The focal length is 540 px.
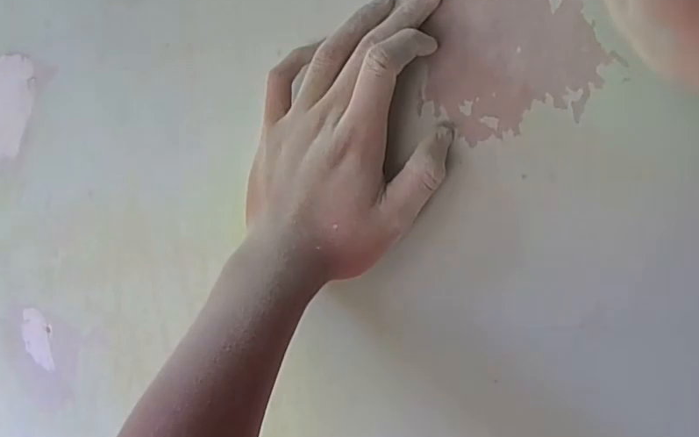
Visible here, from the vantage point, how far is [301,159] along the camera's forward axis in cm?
30.3

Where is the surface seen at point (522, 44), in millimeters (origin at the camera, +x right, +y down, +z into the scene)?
(94, -102, 289)

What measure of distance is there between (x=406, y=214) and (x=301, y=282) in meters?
0.07

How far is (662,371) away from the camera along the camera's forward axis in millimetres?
282

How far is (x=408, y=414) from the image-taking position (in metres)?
0.34

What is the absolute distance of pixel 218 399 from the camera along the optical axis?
0.25 meters

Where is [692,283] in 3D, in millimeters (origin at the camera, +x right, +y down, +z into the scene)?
(201, 37, 270)

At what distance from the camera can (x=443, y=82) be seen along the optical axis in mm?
308

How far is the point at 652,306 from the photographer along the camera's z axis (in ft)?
0.92

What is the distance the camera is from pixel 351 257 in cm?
30.2

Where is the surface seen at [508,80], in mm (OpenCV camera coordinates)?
(87, -80, 294)

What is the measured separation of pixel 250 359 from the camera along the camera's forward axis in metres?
0.26

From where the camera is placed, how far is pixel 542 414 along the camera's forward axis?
312 mm
